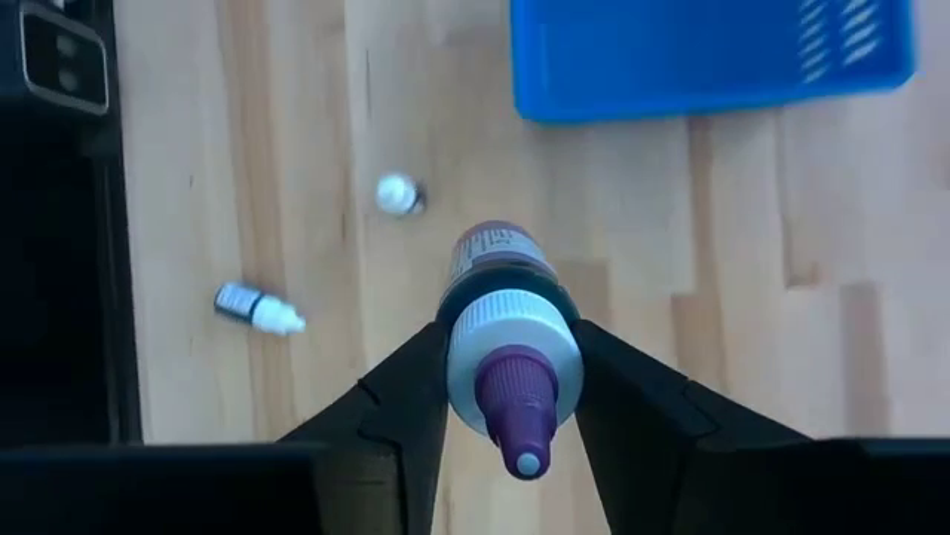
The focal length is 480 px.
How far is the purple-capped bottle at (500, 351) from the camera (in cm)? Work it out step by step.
Real span ≈ 2.4 cm
Endpoints: (449, 357), (574, 343)
Span in the image = sqrt((574 - 449)^2 + (357 - 343)^2) = 126 px
Depth = focal length * real span / span in the image = 480 * 2.4 / 126 = 9.1 cm
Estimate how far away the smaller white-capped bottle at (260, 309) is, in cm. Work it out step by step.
Real span ≈ 4.9 cm
Endpoints: (219, 292), (304, 328)
Span in the image = sqrt((304 - 219)^2 + (328 - 292)^2) = 92 px
Depth = focal length * real span / span in the image = 480 * 4.9 / 92 = 25.6 cm
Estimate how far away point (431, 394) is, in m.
0.078
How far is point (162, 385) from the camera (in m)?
0.281
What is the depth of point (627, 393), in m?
0.074
